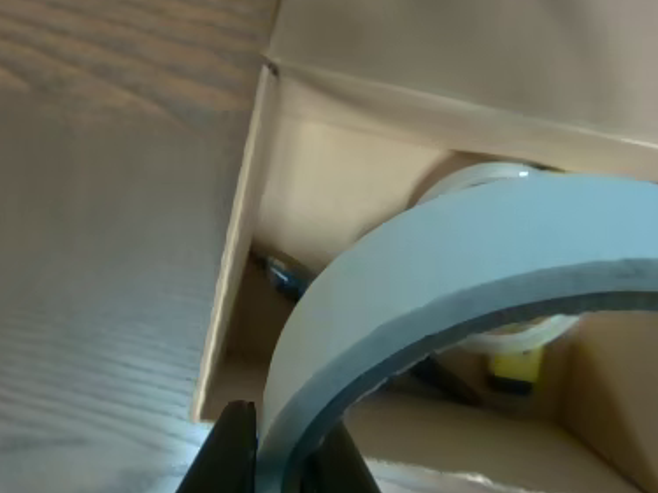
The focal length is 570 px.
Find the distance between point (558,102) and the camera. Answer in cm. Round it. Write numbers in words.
Twenty-one centimetres
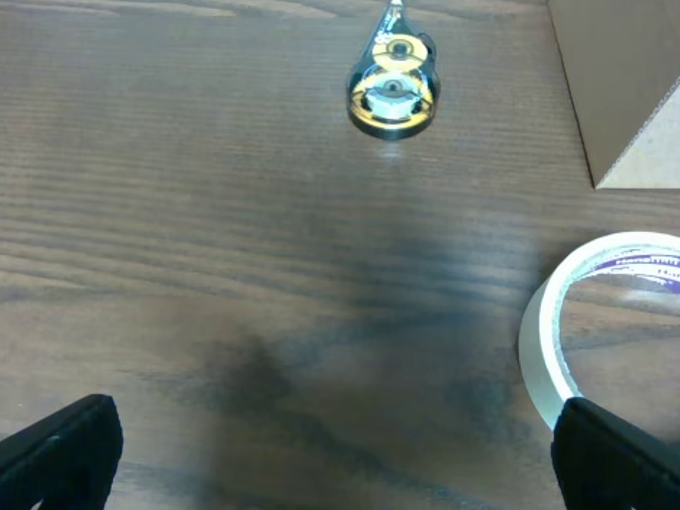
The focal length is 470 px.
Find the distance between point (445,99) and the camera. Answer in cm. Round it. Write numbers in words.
Twenty-five centimetres
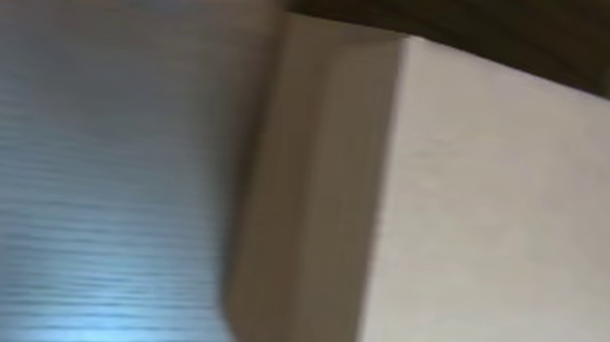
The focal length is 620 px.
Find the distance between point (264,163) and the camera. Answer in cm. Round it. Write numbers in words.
Twenty-six centimetres
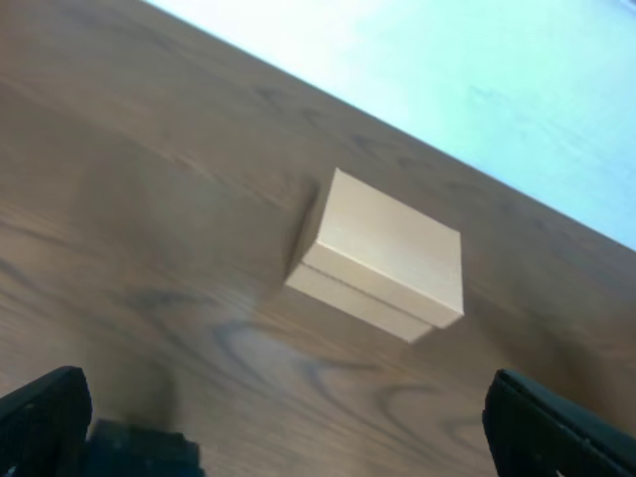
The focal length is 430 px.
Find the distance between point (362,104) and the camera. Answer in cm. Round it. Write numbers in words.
Eighty-seven centimetres
